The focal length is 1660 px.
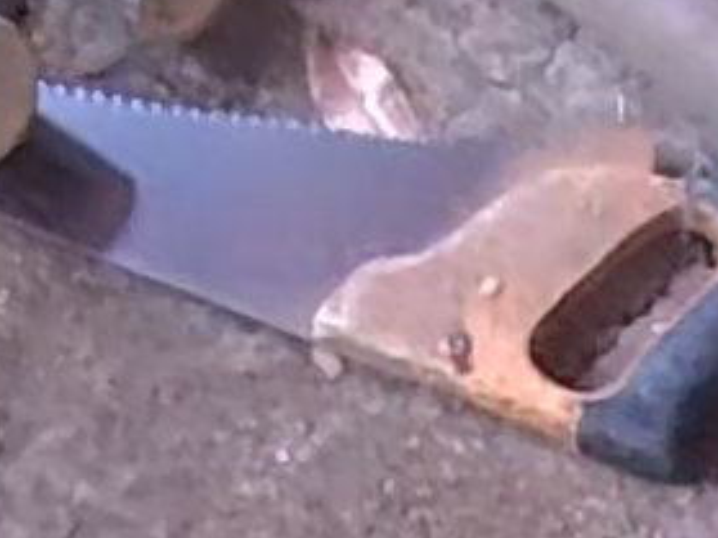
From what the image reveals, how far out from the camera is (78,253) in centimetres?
63.5

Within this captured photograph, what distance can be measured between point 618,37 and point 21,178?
9.27 inches

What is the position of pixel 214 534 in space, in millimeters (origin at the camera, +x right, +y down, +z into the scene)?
(-48, 89, 579)

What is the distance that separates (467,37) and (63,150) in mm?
166

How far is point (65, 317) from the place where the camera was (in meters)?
0.627

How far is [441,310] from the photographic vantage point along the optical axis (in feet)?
1.937

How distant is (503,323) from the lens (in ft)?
1.913

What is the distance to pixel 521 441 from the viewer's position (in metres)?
0.586

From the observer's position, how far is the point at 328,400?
602 millimetres

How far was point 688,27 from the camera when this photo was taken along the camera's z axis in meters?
0.598

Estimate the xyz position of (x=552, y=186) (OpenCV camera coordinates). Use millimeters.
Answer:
(71, -30, 607)

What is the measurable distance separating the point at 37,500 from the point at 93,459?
0.023 meters

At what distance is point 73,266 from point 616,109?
0.708 feet

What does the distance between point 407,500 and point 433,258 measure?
8.7 cm

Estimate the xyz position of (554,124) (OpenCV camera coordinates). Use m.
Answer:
(0.077, -0.057, 0.648)

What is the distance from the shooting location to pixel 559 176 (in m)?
0.609

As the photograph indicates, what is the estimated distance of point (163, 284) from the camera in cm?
62.3
